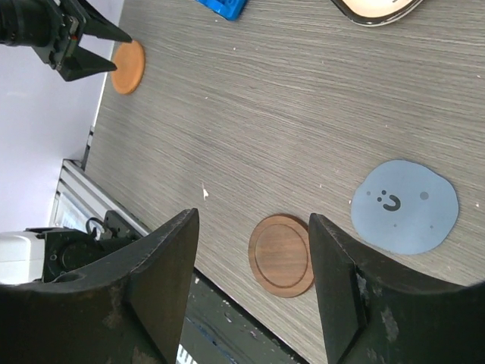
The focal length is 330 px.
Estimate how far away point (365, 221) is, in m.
0.307
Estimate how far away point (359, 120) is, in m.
0.314
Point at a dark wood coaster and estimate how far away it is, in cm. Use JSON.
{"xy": [281, 254], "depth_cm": 35.6}
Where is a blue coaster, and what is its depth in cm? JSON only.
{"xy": [405, 205], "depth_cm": 28.7}
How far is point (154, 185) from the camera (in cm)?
50.1
